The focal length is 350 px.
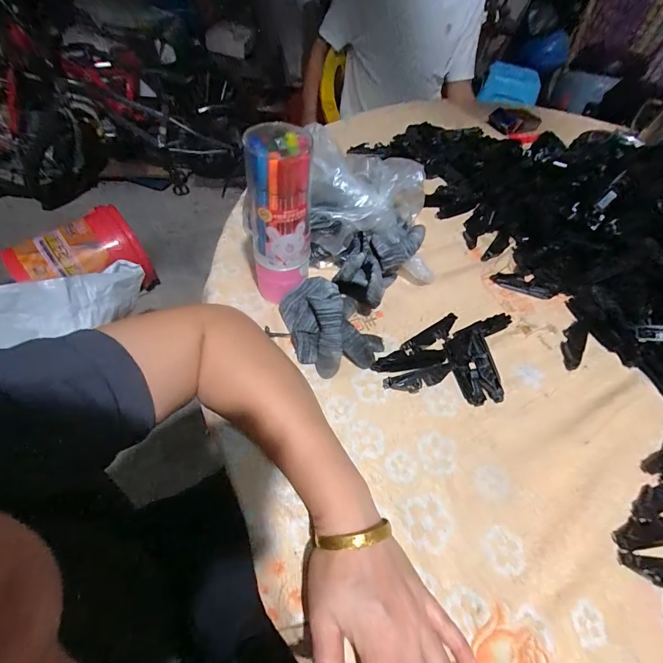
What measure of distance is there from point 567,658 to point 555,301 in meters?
0.361

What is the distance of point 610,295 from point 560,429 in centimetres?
20.6

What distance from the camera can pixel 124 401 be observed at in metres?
0.245

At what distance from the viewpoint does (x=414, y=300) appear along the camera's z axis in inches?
17.14

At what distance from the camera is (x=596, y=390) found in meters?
0.383

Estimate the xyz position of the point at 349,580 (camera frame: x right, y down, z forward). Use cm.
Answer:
(1.2, 16.2, 22.8)

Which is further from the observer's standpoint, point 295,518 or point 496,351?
point 496,351

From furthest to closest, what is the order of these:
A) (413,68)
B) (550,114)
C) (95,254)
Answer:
1. (413,68)
2. (95,254)
3. (550,114)

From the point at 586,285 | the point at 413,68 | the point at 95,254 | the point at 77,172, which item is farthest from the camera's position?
the point at 77,172

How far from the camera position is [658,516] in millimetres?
307

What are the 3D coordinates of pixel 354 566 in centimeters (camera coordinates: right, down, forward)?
(1.5, 15.5, 23.2)

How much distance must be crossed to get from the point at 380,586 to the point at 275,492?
0.347 ft

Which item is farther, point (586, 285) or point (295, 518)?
point (586, 285)

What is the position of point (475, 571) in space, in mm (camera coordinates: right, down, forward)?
(114, 190, 277)

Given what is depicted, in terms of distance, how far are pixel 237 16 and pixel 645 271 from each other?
1.594 meters

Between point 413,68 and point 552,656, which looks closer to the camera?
point 552,656

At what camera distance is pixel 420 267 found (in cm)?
42.3

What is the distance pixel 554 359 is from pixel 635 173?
0.920 ft

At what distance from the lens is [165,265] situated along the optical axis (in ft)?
4.548

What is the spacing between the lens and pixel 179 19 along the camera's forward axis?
142.0 centimetres

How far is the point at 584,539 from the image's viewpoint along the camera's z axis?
0.978 feet

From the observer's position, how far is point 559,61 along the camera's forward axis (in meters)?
2.055

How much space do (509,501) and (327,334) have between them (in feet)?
0.730
